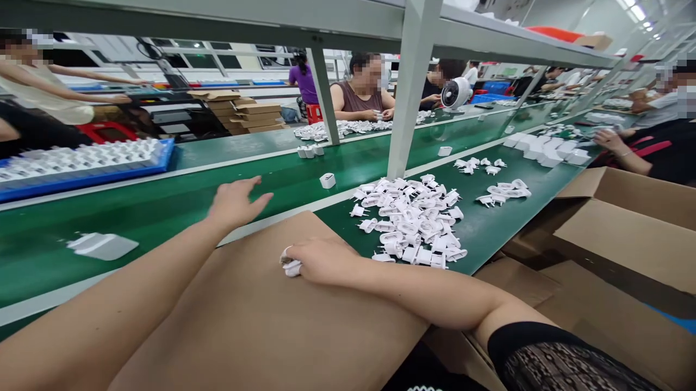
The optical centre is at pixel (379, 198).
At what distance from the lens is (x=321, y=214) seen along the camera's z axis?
16.74 inches

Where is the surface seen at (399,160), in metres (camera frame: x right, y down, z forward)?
(0.057, -0.142, 0.484)

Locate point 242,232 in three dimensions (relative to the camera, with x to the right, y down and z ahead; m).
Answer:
(-0.294, 0.098, 0.362)

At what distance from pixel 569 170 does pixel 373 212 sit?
2.665ft

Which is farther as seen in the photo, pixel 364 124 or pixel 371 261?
pixel 364 124

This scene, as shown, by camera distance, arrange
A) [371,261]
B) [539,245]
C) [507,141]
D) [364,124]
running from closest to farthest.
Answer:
[371,261], [539,245], [507,141], [364,124]

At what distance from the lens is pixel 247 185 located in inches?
13.64

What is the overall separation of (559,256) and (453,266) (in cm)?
75.6

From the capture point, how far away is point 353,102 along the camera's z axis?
108.7 cm

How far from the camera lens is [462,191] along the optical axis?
52.3 cm

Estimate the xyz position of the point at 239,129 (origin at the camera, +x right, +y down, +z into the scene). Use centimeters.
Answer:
(-186.2, -121.1, 225.3)

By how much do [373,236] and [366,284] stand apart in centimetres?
15.4

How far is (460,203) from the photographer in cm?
47.6

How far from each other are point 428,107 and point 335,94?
3.394ft

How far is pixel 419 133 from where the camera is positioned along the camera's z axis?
172.6 centimetres

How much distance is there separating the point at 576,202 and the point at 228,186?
1048mm

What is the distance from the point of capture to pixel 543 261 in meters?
0.77

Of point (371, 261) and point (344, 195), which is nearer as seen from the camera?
point (371, 261)

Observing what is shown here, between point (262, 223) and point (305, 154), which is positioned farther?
point (305, 154)

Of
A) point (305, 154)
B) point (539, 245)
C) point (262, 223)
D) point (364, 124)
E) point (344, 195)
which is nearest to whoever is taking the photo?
point (262, 223)

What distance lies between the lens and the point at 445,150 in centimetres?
70.6

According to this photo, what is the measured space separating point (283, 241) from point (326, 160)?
513 mm

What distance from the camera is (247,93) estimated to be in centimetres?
233.9
